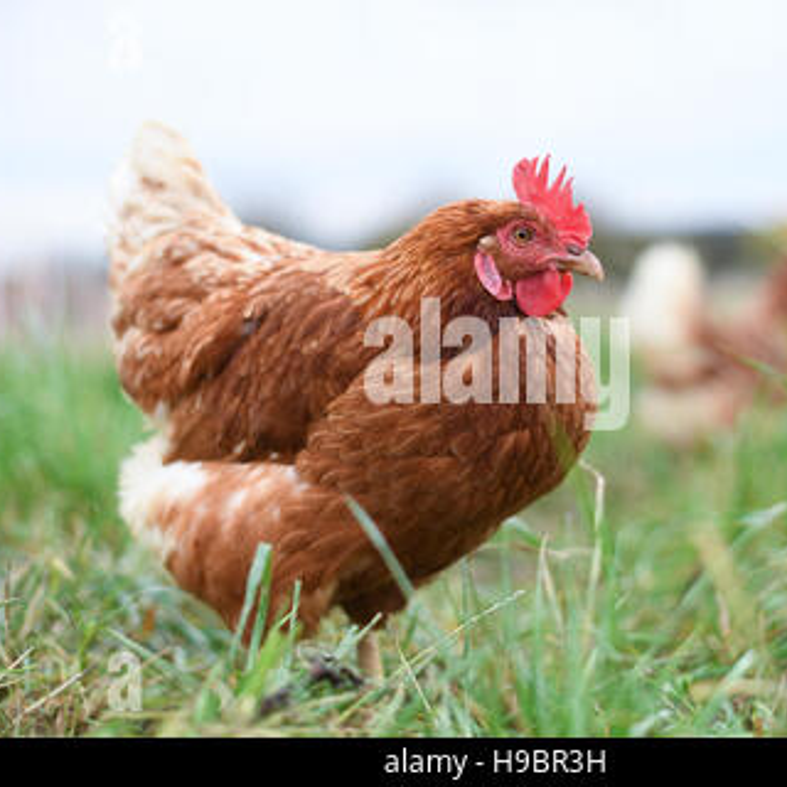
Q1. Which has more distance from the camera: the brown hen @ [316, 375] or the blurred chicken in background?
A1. the blurred chicken in background

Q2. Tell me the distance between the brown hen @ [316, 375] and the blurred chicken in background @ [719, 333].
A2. ~3.7 feet

